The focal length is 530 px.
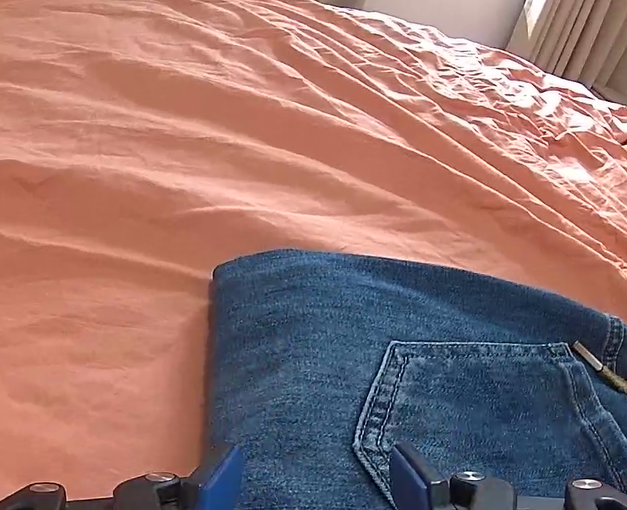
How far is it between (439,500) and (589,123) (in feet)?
2.911

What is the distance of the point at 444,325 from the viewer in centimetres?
26.0

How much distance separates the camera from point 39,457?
7.44 inches

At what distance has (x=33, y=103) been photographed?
41.0 centimetres

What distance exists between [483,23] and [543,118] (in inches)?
44.65

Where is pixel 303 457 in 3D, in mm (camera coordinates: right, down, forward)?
(-4, 73, 182)

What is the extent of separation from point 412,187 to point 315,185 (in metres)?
0.093

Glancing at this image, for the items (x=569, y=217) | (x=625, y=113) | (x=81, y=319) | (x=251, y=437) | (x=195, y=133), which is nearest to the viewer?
(x=251, y=437)

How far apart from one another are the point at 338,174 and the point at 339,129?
0.224 ft

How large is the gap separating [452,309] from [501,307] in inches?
1.18

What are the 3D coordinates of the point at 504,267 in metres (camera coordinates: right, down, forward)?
(0.152, 0.007, 0.407)

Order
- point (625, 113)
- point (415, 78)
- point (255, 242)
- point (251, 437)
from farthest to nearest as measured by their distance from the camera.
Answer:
point (625, 113)
point (415, 78)
point (255, 242)
point (251, 437)

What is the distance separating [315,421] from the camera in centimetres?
19.8

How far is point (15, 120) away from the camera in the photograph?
0.381 metres

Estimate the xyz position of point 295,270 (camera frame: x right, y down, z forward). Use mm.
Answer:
(-9, 8, 272)

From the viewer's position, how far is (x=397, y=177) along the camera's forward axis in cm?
46.1

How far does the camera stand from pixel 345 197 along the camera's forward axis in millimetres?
414

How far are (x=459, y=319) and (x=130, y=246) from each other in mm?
192

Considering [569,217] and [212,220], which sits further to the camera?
[569,217]

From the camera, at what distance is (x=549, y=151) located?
2.215 feet

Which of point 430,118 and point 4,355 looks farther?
point 430,118

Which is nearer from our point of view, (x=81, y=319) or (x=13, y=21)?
(x=81, y=319)

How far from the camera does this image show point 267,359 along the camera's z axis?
228 mm
